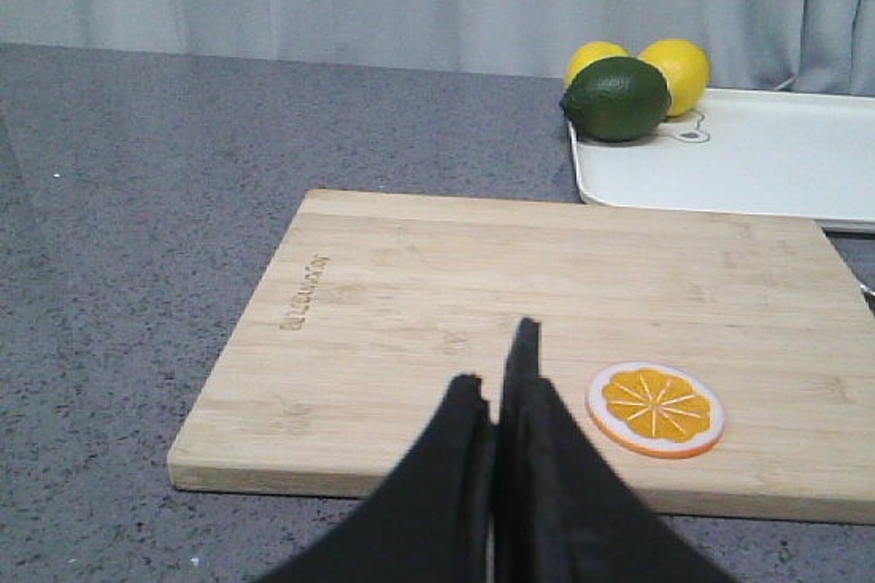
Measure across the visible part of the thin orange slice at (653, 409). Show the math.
Real size ≈ 5.7 cm
Opposite edges: (590, 388), (721, 432)
Apparent size = √((721 − 590)² + (432 − 388)²) = 138 px
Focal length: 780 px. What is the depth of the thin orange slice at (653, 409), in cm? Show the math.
Distance from the camera = focal length × real size ÷ apparent size = 780 × 5.7 ÷ 138 = 32.2 cm
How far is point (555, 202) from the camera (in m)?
0.54
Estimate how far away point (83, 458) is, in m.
0.32
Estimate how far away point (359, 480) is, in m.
0.30
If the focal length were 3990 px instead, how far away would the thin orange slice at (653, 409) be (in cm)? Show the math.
Distance from the camera = focal length × real size ÷ apparent size = 3990 × 5.7 ÷ 138 = 164.8 cm
